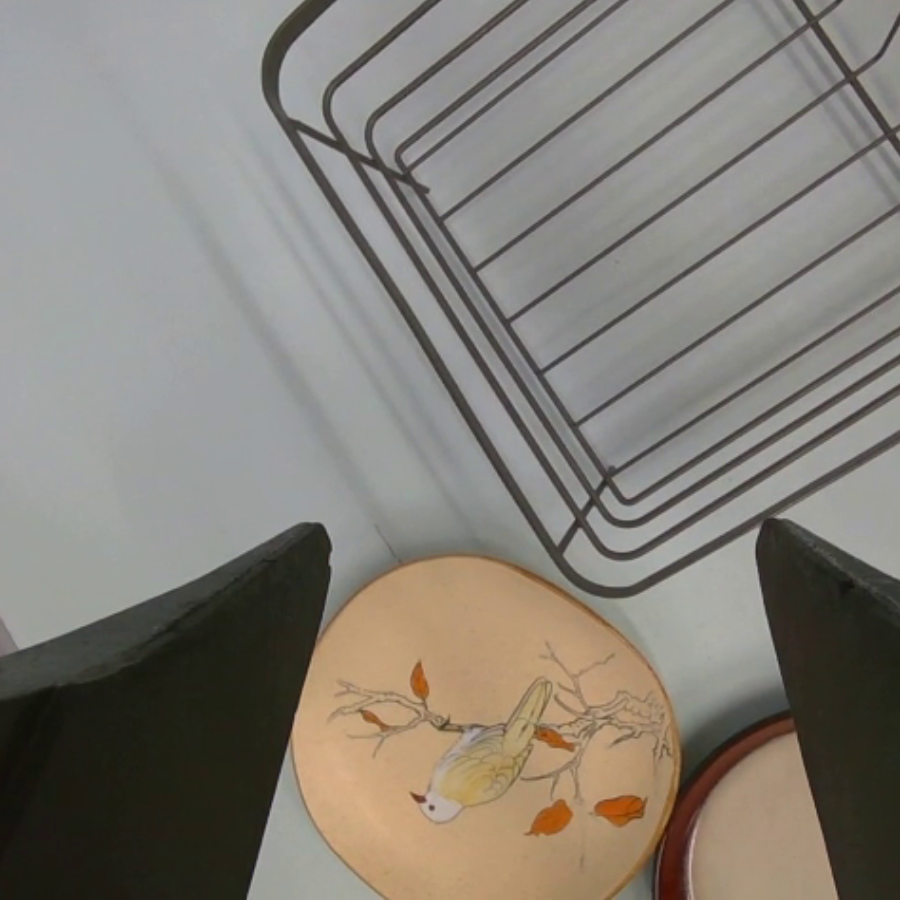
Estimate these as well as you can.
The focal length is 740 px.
The Euclidean distance from the gripper fingertips to the beige floral-patterned plate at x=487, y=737 is 0.28 m.
